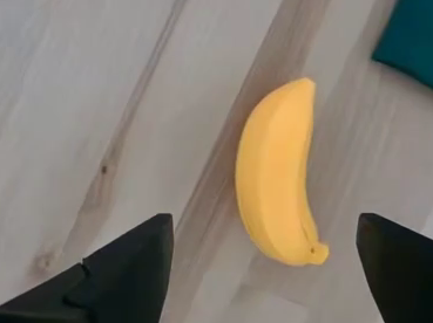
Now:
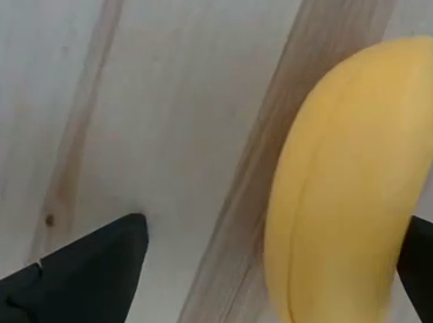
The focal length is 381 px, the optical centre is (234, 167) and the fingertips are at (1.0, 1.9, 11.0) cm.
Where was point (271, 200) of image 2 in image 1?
[236, 167]
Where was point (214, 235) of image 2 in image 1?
[194, 190]
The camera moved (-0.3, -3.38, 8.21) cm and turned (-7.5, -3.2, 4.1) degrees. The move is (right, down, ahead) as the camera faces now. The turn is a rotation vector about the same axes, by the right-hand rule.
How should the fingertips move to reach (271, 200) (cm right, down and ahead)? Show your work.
Same point in image 1: (236, 167)
Lens distortion: small
Corrected for the turn = (236, 167) rotated by (7.5, 3.2, -4.1) degrees = (256, 116)
Disparity in y = 116 - 200 = -84 px
Pixels from centre = 116 - 167 = -51 px
Depth = (focal length * move down - pixels from centre * move ahead) / disparity = (381 * (-3.38) - (-51) * 8.21) / (-84) = (-1287.78 - (-418.71)) / (-84) = -869.07 / (-84) = 10.3 cm
Right of the camera = (x - centre x) * depth / focal length = (271 - 234) * 10.3 / 381 = 1.0 cm
Down from the camera = (y - centre y) * depth / focal length = (200 - 167) * 10.3 / 381 = 0.9 cm
From the fingertips = (right, down, depth) - fingertips = (1.0, 0.9, 10.3) - (1.0, 1.9, 11.0) = (0.0, -1.0, -0.7) cm
Between the fingers? maybe
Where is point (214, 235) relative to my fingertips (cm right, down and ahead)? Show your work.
Same point in image 1: (194, 190)
Lens distortion: small
Corrected for the turn = (194, 190) rotated by (7.5, 3.2, -4.1) degrees = (215, 142)
Disparity in y = 142 - 235 = -93 px
Pixels from centre = 142 - 167 = -25 px
Depth = (focal length * move down - pixels from centre * move ahead) / disparity = (381 * (-3.38) - (-25) * 8.21) / (-93) = (-1287.78 - (-205.25)) / (-93) = -1082.53 / (-93) = 11.6 cm
Right of the camera = (x - centre x) * depth / focal length = (214 - 234) * 11.6 / 381 = -0.6 cm
Down from the camera = (y - centre y) * depth / focal length = (235 - 167) * 11.6 / 381 = 2.1 cm
From the fingertips = (right, down, depth) - fingertips = (-0.6, 2.1, 11.6) - (1.0, 1.9, 11.0) = (-1.6, 0.2, 0.6) cm
Between the fingers? maybe
